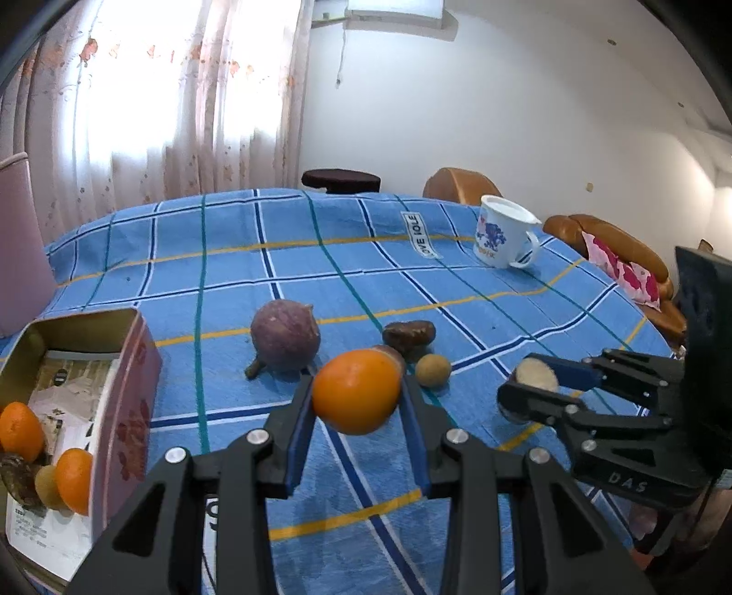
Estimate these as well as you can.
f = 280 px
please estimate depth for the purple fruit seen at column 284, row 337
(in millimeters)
167 millimetres
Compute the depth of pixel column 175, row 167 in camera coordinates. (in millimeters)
986 millimetres
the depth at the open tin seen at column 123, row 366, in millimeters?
118 millimetres
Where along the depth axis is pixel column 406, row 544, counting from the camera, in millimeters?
103 millimetres
